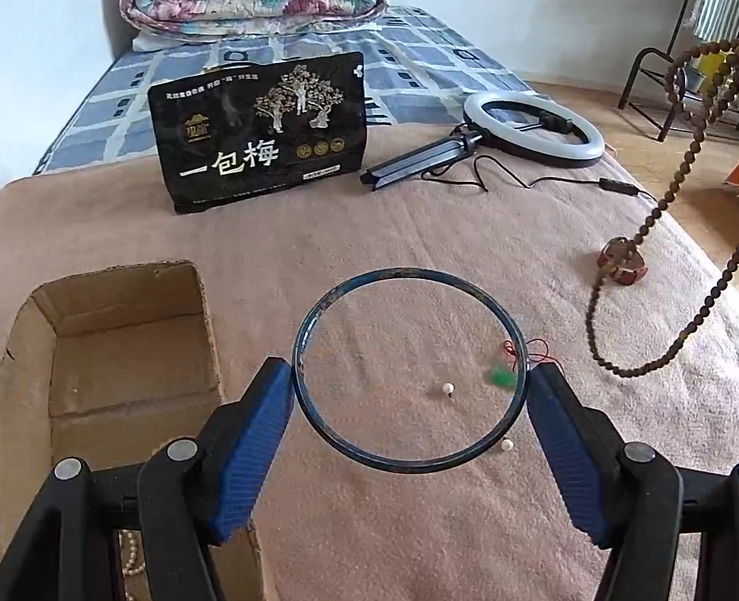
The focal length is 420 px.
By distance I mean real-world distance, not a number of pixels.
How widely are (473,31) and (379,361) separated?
1708mm

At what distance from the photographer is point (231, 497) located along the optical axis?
0.241 feet

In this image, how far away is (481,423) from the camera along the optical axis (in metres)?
0.306

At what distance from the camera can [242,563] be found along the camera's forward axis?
0.737 ft

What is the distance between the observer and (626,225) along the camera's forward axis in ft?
1.593

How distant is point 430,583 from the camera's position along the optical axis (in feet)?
0.750

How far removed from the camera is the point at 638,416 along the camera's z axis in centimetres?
31.0

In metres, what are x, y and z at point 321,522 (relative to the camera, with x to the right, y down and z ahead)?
(-0.035, 0.149, 0.254)

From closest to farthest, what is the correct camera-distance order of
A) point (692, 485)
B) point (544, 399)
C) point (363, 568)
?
point (692, 485)
point (544, 399)
point (363, 568)

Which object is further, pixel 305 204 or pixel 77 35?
pixel 77 35

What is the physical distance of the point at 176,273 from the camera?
12.09 inches

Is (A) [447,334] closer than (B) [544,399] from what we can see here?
No

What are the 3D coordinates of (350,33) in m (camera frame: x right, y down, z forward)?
(-0.065, -0.711, 0.973)

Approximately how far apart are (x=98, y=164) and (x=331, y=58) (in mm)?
383

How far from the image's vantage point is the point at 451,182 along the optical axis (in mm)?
509

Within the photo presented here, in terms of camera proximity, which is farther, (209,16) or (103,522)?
(209,16)

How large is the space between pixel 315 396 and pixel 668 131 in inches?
85.48

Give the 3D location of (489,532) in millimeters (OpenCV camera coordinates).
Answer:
(78, 162, 251)

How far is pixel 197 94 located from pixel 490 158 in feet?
1.314

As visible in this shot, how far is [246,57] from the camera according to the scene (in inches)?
31.77

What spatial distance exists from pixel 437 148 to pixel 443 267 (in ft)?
0.636

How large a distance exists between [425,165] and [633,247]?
0.279 meters

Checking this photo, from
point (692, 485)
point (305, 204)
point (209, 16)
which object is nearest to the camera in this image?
point (692, 485)
